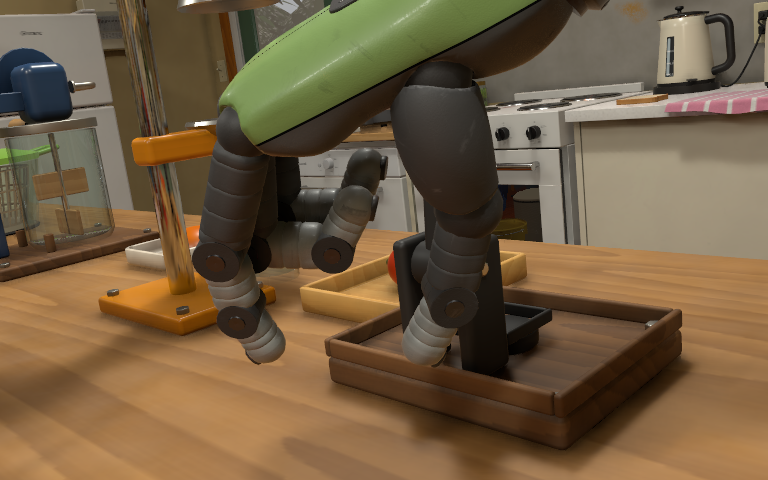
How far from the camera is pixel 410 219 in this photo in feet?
8.115

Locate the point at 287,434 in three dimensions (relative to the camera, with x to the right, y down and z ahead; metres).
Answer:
(-0.053, 0.107, 0.403)

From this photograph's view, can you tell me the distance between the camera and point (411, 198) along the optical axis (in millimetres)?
2431

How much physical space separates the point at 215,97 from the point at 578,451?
3992 mm

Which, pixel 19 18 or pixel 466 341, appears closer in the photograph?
pixel 466 341

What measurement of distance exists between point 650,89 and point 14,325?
2179mm

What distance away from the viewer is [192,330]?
1.964 feet

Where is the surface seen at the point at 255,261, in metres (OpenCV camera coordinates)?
(-0.045, 0.007, 0.254)

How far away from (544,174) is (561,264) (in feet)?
4.599

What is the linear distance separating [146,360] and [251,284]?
1.116 feet

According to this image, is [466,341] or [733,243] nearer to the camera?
[466,341]

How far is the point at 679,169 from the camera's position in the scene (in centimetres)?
180.5

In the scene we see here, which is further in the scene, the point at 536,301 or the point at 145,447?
the point at 536,301

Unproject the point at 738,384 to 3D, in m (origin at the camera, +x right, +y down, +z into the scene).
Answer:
(0.193, 0.079, 0.399)

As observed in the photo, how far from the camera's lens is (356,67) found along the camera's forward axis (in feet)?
0.660

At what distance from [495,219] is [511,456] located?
16.6 centimetres

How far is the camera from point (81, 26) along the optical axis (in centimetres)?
290.6

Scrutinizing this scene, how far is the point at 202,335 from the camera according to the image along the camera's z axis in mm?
593

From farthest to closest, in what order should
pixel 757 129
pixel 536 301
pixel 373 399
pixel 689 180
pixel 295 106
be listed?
pixel 689 180 → pixel 757 129 → pixel 536 301 → pixel 373 399 → pixel 295 106

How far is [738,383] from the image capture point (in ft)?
1.311

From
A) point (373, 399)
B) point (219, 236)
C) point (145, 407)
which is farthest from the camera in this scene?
point (145, 407)

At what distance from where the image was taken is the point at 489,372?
401mm

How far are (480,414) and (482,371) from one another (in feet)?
0.083
